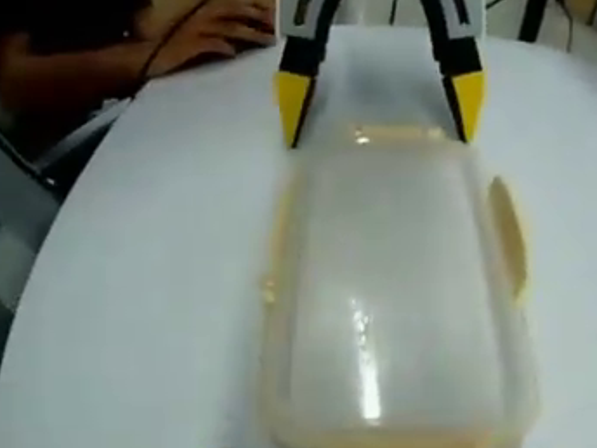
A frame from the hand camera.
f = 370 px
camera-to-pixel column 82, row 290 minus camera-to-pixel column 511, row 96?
-3.2 in
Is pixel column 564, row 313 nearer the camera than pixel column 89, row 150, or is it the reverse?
pixel column 564, row 313
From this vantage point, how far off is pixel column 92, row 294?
7.1 in
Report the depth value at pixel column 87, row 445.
5.0 in
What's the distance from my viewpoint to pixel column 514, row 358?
4.9 in
